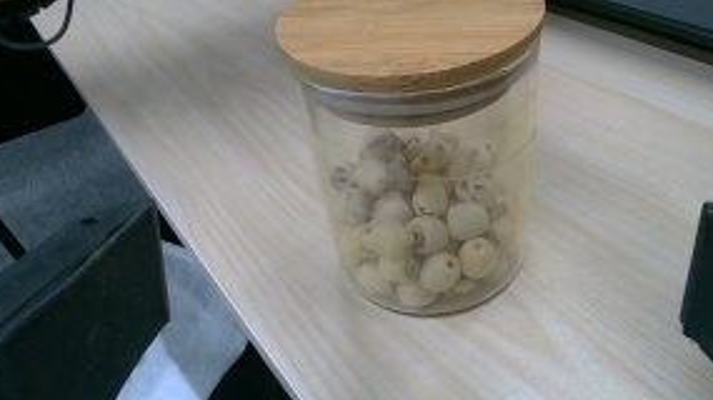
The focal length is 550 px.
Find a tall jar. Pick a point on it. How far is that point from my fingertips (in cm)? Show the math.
Where the fingertips would meet: at (415, 211), depth: about 11.2 cm
Tall jar: at (406, 41), depth: about 13.4 cm
Forward = object depth - fingertip depth = 13.4 - 11.2 = 2.2 cm
Right of the fingertips: about 0.0 cm
Down from the fingertips: about -4.1 cm
Distance = sqrt(forward^2 + right^2 + down^2) = sqrt(2.2^2 + 0.0^2 + (-4.1)^2) = 4.7 cm
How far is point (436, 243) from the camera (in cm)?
15.6
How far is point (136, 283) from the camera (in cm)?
7.8
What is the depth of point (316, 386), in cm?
16.0
